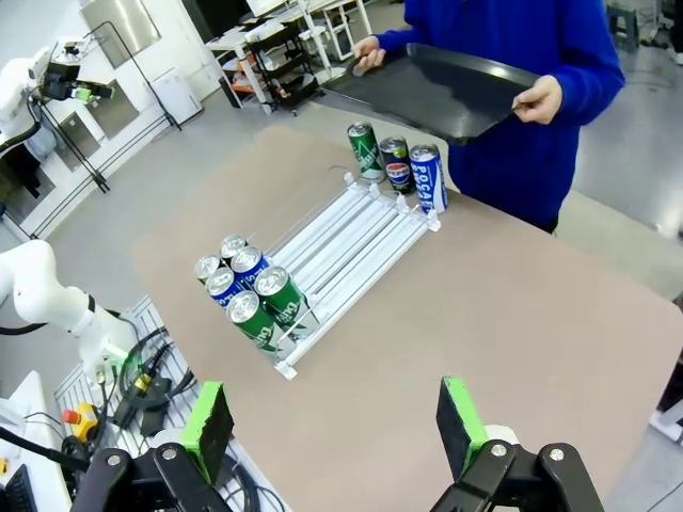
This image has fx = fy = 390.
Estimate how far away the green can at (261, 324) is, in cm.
56.6
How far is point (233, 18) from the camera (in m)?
3.346
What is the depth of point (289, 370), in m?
0.594
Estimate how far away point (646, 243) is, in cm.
140.3
